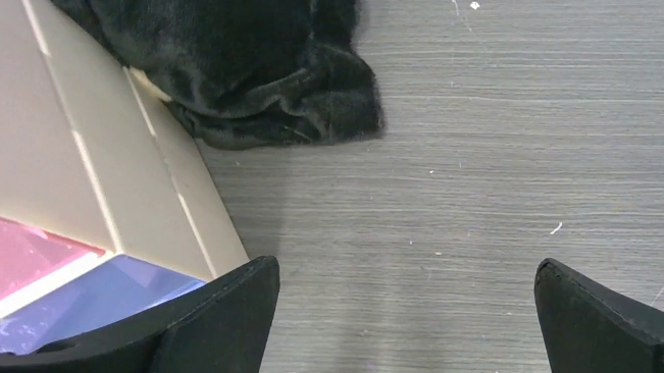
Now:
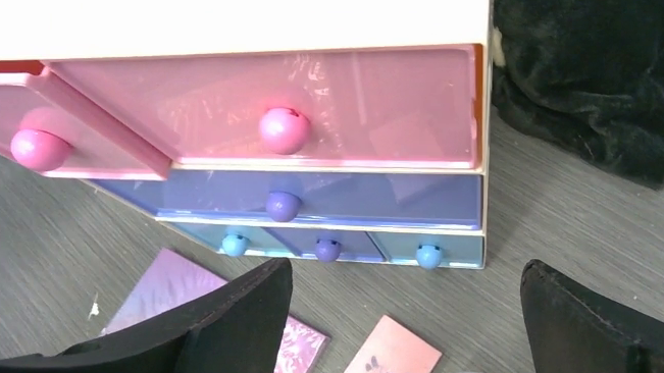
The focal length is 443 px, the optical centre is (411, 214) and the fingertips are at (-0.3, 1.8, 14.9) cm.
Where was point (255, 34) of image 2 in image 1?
out of view
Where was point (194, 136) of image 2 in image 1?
out of view
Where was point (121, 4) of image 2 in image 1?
out of view
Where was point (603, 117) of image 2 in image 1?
[292, 100]
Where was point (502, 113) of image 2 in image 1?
[207, 141]
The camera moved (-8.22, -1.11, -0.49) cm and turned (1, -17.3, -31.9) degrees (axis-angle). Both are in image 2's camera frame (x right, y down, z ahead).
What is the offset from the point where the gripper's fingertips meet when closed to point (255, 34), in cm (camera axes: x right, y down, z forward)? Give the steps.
In image 1: out of view, so can't triangulate
Estimated depth ≈ 13.7 cm
Right of the camera = (x - centre x) * depth / focal length = (255 - 411) * 13.7 / 443 = -4.8 cm
Down from the camera = (y - centre y) * depth / focal length = (34 - 214) * 13.7 / 443 = -5.6 cm
From the fingertips = (right, down, depth) - fingertips = (-4.8, -5.6, 13.7) - (-0.3, 1.8, 14.9) = (-4.5, -7.4, -1.2) cm
Between the fingers? no
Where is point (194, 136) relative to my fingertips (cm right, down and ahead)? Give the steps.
In image 1: out of view, so can't triangulate
Estimated depth ≈ 18.7 cm
Right of the camera = (x - centre x) * depth / focal length = (194 - 411) * 18.7 / 443 = -9.2 cm
Down from the camera = (y - centre y) * depth / focal length = (136 - 214) * 18.7 / 443 = -3.3 cm
From the fingertips = (right, down, depth) - fingertips = (-9.2, -3.3, 18.7) - (-0.3, 1.8, 14.9) = (-8.9, -5.1, 3.8) cm
Between the fingers? no
